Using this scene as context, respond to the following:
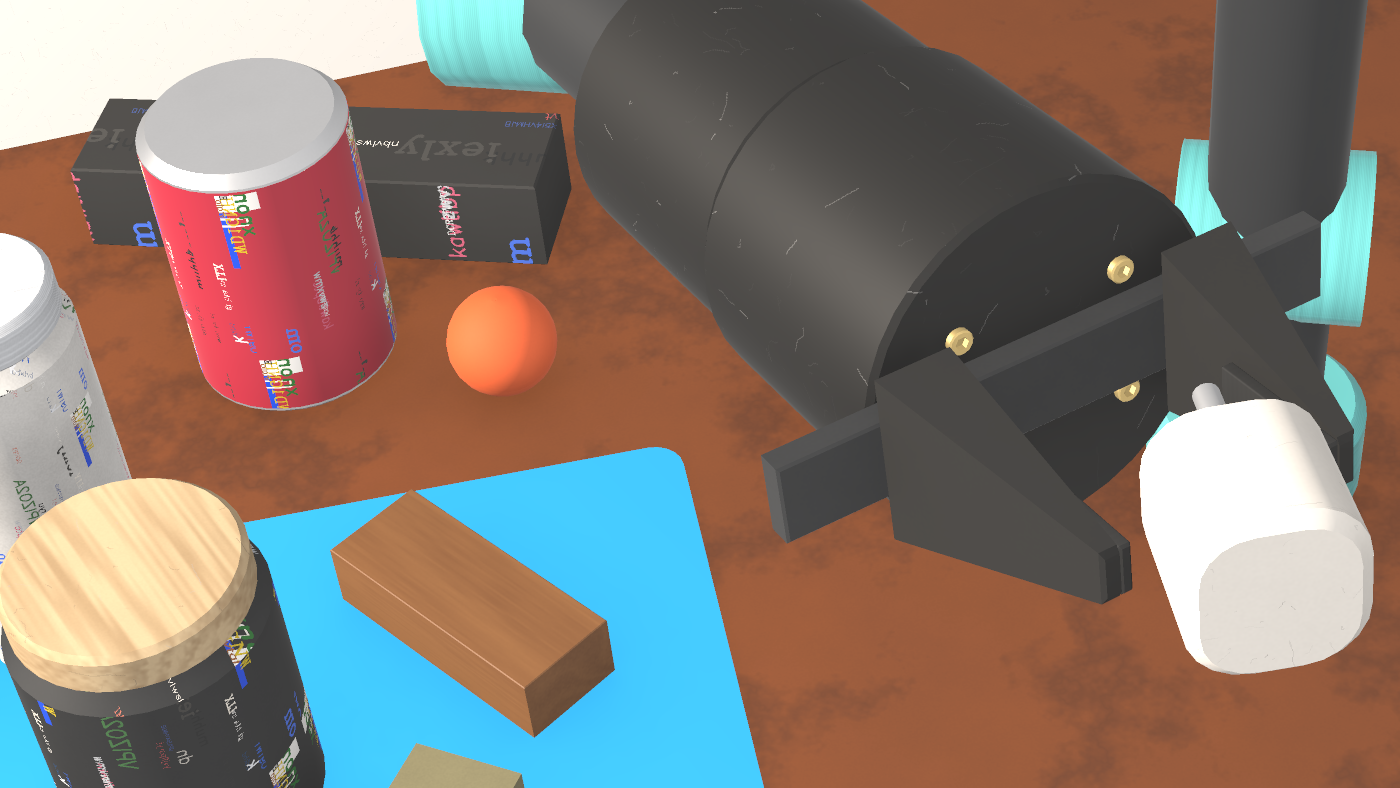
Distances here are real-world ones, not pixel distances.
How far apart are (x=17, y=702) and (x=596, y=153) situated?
1.324 ft

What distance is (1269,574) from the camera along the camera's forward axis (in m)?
0.399

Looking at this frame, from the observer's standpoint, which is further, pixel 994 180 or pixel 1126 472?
pixel 1126 472

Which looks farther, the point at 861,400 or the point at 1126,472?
the point at 1126,472

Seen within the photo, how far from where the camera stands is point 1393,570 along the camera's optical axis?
83.8 cm

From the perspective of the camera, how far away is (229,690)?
73.3 cm

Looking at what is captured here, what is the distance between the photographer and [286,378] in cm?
92.3

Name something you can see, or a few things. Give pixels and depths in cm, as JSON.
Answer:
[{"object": "jar", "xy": [154, 645], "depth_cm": 71.2}, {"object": "can", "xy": [269, 232], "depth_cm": 87.8}]

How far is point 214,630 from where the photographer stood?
0.722 meters

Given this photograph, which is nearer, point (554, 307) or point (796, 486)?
point (796, 486)

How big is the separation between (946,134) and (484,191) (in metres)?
0.524

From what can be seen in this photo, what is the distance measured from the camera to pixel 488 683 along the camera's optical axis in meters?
0.818

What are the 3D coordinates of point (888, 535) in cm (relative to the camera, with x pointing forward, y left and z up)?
(86.9, -6.4, -4.8)

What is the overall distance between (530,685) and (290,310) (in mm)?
181

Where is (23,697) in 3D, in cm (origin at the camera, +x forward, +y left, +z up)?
(73.7, 19.3, -8.7)

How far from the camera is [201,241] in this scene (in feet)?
2.897

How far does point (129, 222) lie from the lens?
1.008 metres

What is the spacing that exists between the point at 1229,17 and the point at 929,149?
0.291 metres
